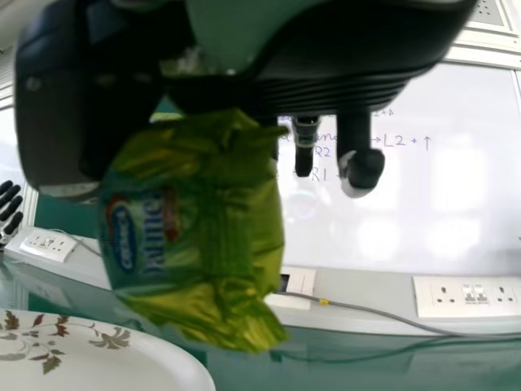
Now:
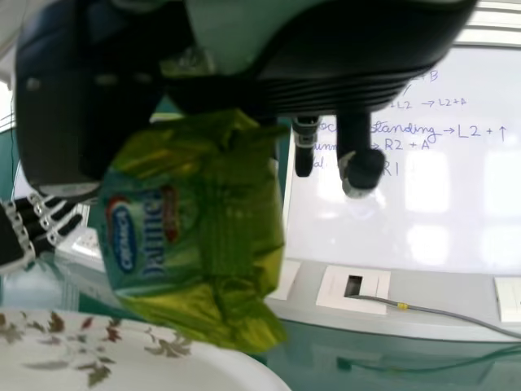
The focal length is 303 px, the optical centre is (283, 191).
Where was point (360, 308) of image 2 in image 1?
[286, 303]
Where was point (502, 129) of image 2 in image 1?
[427, 139]
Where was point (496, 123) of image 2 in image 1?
[422, 133]
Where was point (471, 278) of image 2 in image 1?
[392, 276]
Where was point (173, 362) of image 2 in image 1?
[114, 352]
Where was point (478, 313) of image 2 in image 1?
[396, 308]
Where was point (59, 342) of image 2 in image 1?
[16, 337]
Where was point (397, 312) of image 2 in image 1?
[319, 307]
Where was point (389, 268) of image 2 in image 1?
[316, 266]
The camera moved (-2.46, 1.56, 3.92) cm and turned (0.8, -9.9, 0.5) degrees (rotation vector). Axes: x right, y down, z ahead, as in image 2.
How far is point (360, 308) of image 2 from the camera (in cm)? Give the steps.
In image 1: (286, 303)
Lens distortion: too large to triangulate
Estimated depth: about 42.5 cm
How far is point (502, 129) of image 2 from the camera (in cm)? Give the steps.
In image 1: (427, 139)
Lens distortion: too large to triangulate
Estimated depth: about 47.1 cm
